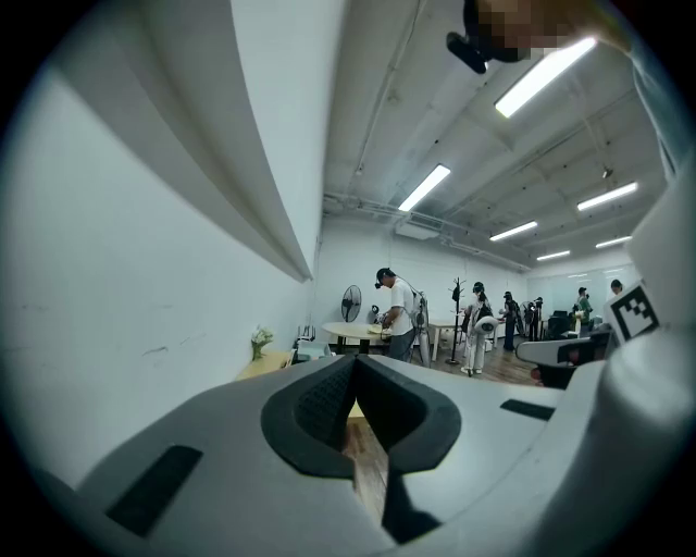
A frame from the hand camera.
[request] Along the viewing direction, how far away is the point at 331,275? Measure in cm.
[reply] Around 380.2 cm.
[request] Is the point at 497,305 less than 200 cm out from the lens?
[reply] Nope.
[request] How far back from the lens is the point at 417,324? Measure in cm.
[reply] 160.8 cm.
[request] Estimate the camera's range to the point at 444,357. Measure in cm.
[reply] It's about 307.2 cm away.
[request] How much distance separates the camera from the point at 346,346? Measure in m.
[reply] Somewhere near 3.533 m.
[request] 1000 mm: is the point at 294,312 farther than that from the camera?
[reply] Yep.
